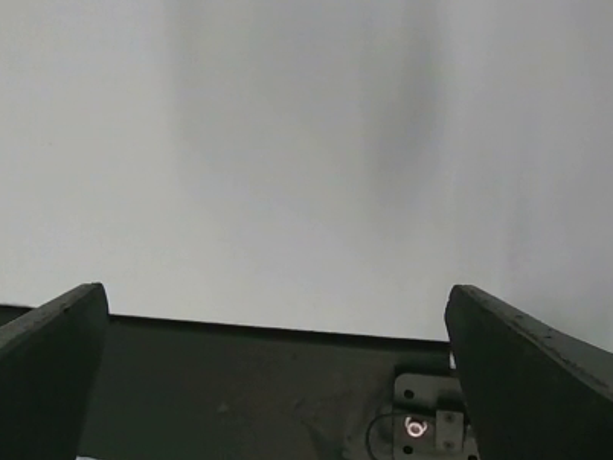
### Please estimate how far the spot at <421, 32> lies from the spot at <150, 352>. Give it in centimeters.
28.9 cm.

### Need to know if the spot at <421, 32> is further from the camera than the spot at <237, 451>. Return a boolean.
False

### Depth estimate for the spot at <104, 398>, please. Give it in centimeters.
45.7 cm.

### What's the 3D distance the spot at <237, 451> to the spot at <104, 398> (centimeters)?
11.3 cm.

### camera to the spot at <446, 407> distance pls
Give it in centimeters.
38.2 cm.

